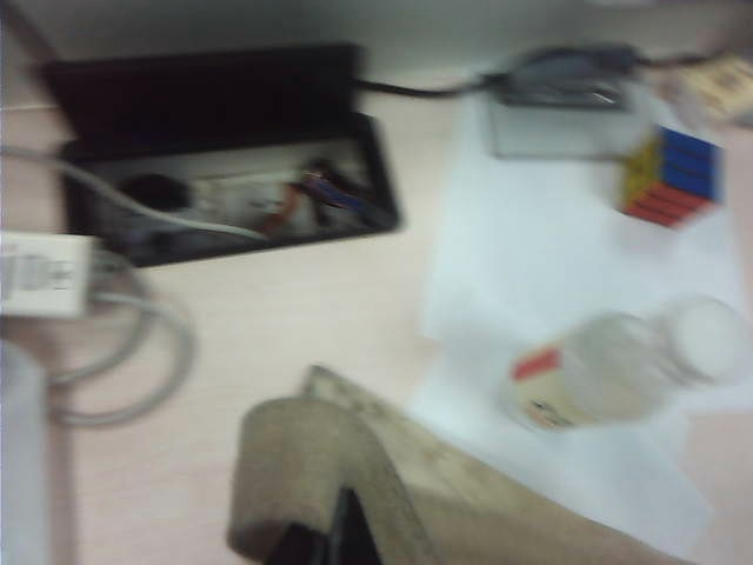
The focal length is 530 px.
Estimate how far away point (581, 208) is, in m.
0.494
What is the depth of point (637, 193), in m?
0.473
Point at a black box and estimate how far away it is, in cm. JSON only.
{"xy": [197, 120], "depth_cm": 42.7}
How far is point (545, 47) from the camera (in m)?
0.502
